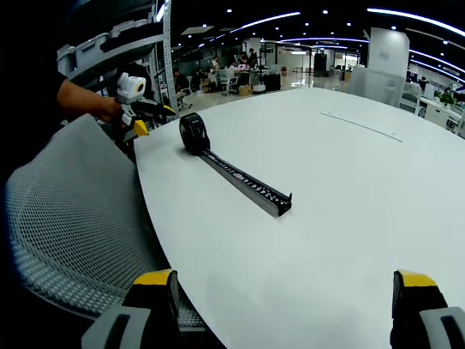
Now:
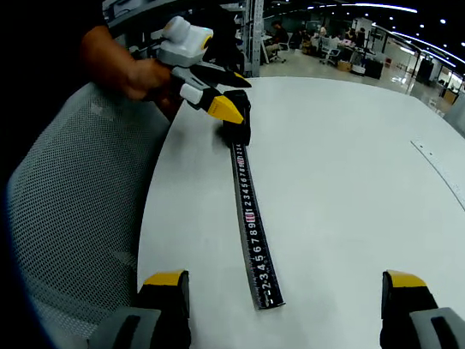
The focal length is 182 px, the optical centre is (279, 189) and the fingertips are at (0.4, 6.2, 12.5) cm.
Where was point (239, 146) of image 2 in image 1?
[204, 151]
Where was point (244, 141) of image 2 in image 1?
[206, 147]
